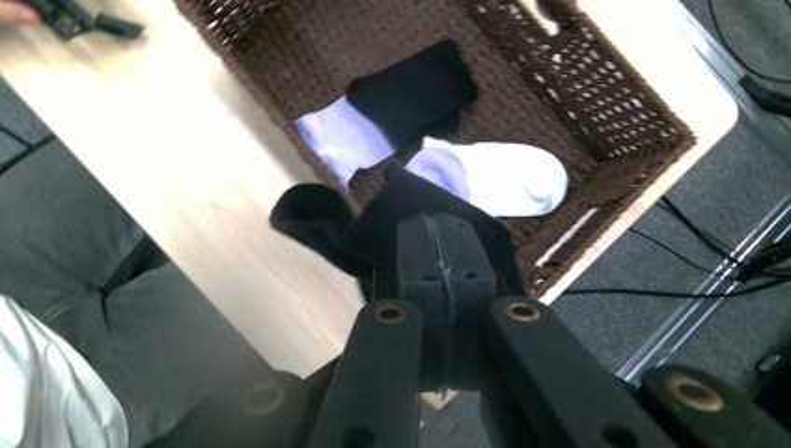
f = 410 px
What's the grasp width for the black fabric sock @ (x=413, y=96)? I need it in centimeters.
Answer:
7.9 centimeters
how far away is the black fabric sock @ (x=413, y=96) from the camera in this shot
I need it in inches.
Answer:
16.6 inches
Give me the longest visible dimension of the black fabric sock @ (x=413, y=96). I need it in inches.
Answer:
4.5 inches
